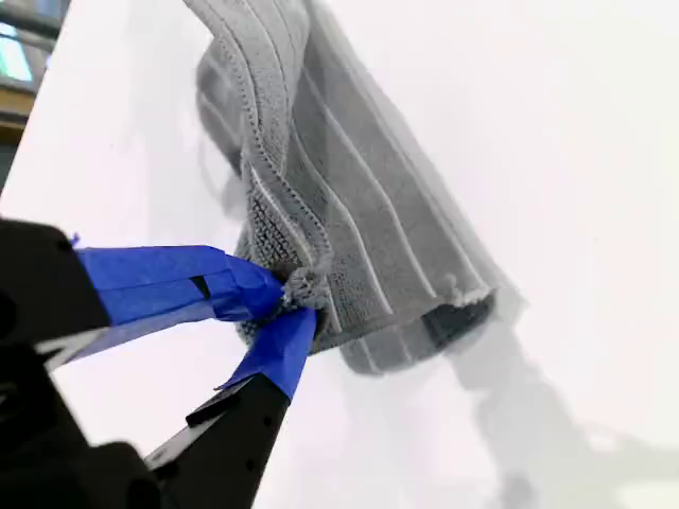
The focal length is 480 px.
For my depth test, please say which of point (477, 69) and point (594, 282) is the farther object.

point (477, 69)

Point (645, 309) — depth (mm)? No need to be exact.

202

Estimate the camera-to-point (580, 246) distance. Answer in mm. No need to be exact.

217

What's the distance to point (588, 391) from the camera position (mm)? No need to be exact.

212

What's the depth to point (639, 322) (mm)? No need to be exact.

203

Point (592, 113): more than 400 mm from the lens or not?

no

